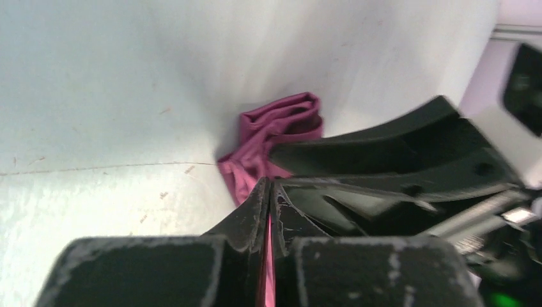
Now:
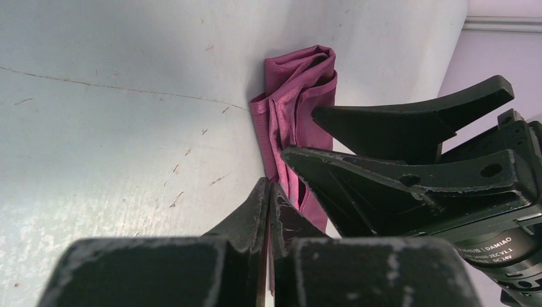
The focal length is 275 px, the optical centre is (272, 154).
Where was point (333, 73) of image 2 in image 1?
[319, 119]
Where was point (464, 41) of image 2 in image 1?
[493, 49]
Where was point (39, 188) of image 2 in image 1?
out of view
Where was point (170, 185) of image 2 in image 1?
hidden
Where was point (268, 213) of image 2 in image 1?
on the gripper
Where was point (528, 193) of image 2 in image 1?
moved
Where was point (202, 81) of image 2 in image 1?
[158, 146]
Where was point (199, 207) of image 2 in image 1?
hidden
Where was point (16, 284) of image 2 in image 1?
out of view
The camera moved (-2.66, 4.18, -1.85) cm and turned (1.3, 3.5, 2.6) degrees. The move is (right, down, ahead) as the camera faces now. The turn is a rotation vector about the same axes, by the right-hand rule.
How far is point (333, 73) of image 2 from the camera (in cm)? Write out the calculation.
Same point in image 1: (319, 119)
Lens distortion: small
Corrected for the turn = (319, 119) rotated by (-1.3, -3.5, -2.6) degrees = (300, 124)
Shift in y = 124 - 73 = 51 px
Pixels from centre = 124 - 154 = -30 px
Depth = (focal length · move down - pixels from centre · move ahead) / shift = (275 · 4.18 - (-30) · (-1.85)) / 51 = (1149.5 - 55.5) / 51 = 1094 / 51 = 21.5 cm
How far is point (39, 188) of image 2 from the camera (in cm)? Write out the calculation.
Same point in image 1: out of view, so can't triangulate
Depth by eye ≈ 10.7 cm
